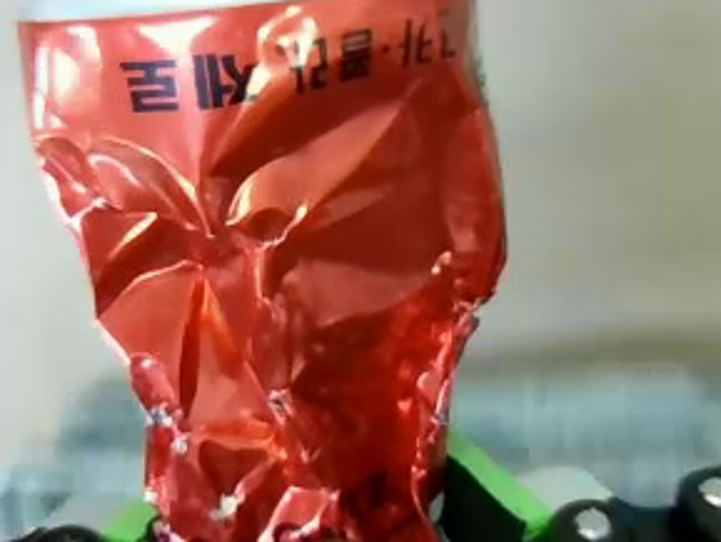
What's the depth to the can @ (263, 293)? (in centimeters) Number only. 9.8
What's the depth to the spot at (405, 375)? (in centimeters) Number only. 10.9
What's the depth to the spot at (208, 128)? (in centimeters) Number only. 9.1
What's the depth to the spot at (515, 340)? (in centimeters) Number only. 31.1
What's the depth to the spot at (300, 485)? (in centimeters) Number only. 10.4
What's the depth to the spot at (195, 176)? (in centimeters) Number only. 9.4
